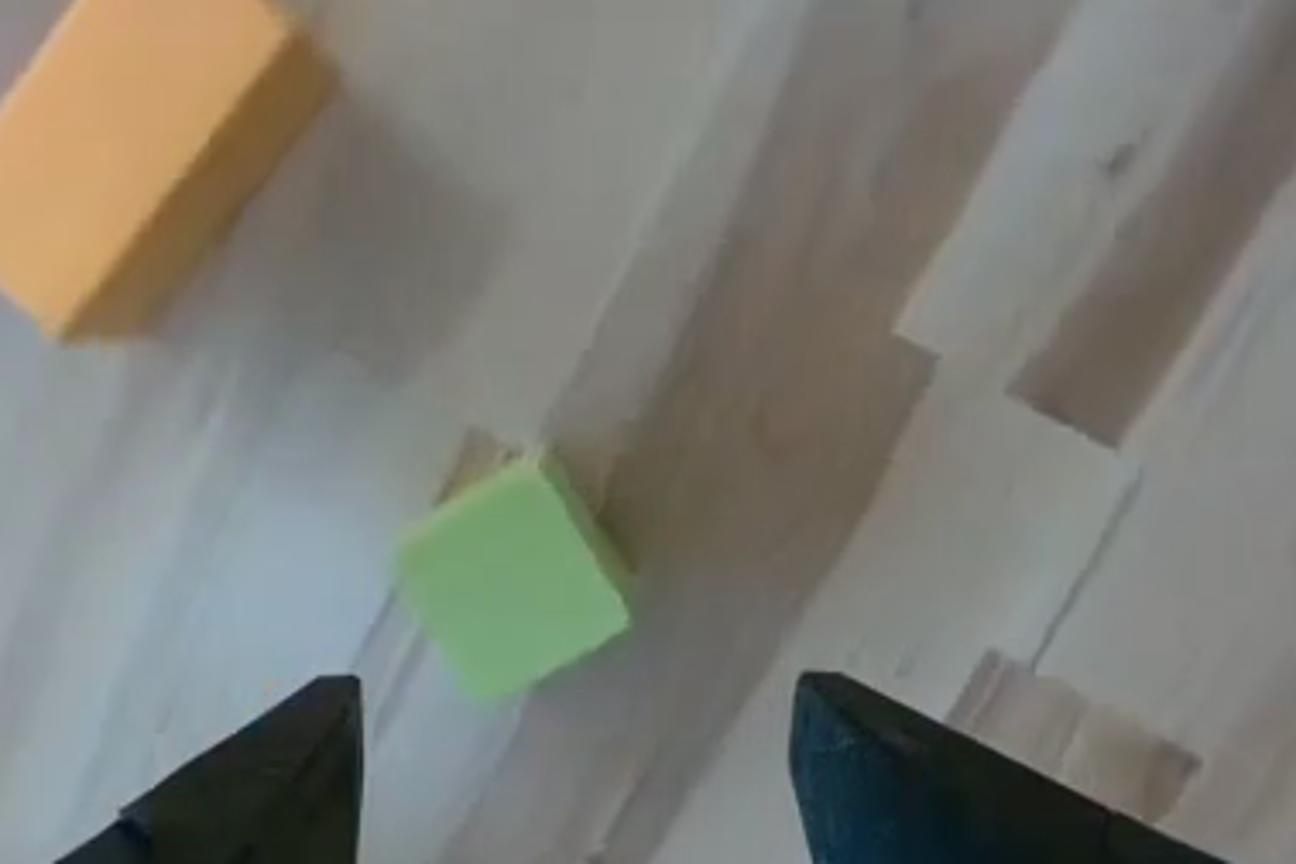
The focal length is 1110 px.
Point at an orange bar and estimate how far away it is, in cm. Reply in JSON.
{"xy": [128, 121], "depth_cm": 16.6}
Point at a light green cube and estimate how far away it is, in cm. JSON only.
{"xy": [512, 581], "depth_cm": 17.1}
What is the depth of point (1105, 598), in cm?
19.5
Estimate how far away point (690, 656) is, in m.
0.204
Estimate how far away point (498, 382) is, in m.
0.197
